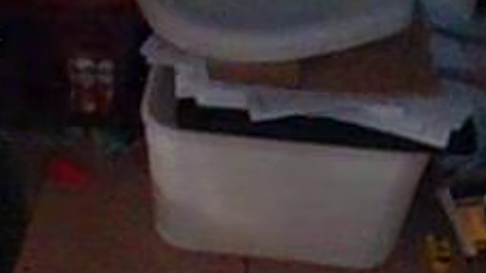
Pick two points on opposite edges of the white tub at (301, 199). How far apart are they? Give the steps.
Physical span: about 29.1 cm
Endpoints: (148, 149), (398, 231)
Apparent span = sqrt((398 - 148)^2 + (231 - 149)^2) = 263 px
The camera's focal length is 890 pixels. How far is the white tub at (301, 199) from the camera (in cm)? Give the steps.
Depth = focal length * physical span / apparent span = 890 * 29.1 / 263 = 98.5 cm
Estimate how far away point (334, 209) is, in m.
0.959
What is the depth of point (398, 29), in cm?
95.5
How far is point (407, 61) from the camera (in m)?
0.929
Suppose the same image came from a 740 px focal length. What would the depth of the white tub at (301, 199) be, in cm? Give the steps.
Depth = focal length * physical span / apparent span = 740 * 29.1 / 263 = 81.9 cm
